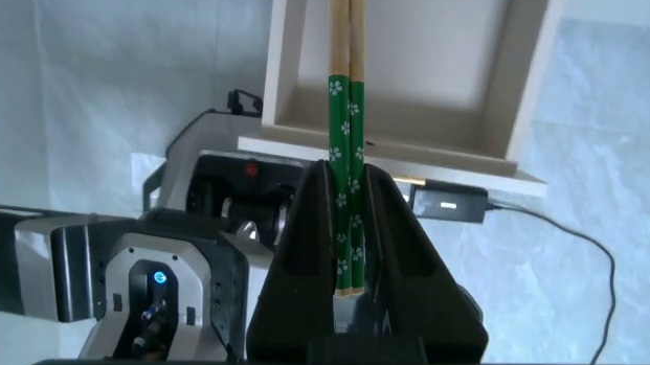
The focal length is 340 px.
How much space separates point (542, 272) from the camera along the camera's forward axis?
1.03 metres

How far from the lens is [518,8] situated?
49.4 cm

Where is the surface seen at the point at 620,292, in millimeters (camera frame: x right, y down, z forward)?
(899, 335, 1044)

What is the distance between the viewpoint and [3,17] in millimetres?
924

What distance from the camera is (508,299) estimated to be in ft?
3.51

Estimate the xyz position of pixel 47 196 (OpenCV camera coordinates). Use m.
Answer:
(-1.001, 0.049, 1.212)

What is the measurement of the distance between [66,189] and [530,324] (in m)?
1.68

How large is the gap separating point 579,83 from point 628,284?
63.9 cm

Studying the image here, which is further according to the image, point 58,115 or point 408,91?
point 58,115

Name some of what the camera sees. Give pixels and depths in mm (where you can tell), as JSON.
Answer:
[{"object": "chopsticks", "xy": [341, 118]}, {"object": "drawer", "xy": [427, 66], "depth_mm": 595}]

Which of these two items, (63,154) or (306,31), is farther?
(63,154)

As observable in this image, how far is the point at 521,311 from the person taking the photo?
1078mm

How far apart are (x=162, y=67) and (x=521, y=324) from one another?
138.0 cm

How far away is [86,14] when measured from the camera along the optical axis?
3.252ft

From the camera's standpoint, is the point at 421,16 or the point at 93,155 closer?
the point at 421,16

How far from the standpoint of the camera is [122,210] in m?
1.24

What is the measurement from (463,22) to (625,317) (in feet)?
3.60

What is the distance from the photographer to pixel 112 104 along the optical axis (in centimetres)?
108.9
